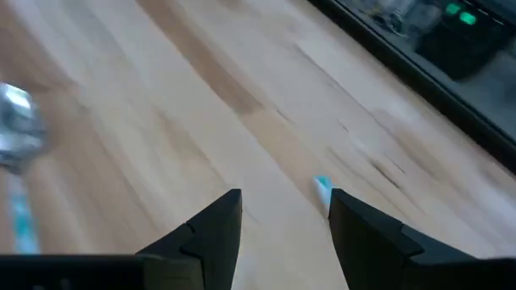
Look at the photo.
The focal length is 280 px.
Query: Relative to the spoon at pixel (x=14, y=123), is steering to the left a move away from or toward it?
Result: Toward.
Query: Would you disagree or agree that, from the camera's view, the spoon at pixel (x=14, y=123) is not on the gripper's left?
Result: Disagree.
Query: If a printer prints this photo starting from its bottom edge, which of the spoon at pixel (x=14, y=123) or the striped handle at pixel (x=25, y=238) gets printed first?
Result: The striped handle.
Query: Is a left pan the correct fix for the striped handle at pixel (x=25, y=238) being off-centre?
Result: Yes.
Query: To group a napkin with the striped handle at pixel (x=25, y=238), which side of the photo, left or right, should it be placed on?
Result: Left.
